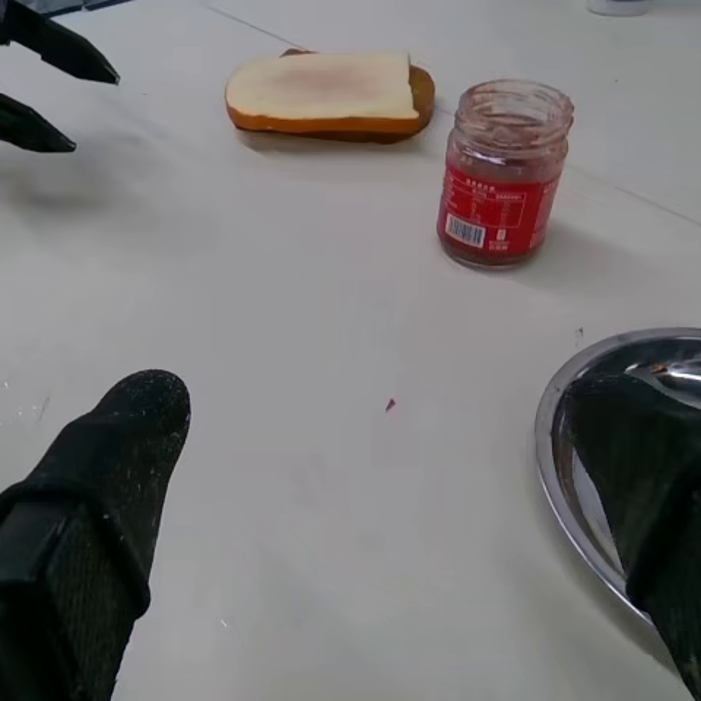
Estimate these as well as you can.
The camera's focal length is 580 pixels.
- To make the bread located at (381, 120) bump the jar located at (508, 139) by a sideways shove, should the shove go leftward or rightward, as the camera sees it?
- Rightward
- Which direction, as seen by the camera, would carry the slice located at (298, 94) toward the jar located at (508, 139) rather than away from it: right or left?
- Right
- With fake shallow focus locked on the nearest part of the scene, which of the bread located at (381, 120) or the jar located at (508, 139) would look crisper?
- The jar
